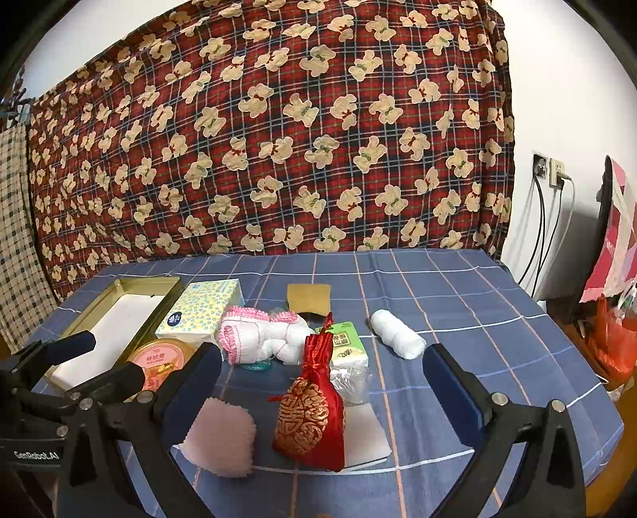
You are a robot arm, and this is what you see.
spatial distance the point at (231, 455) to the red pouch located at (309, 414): 83 mm
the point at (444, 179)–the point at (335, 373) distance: 505 mm
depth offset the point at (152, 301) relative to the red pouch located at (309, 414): 234 mm
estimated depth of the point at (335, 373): 213 mm
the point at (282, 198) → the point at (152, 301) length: 350 mm
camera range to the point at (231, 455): 154 mm
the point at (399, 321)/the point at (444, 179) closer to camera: the point at (399, 321)
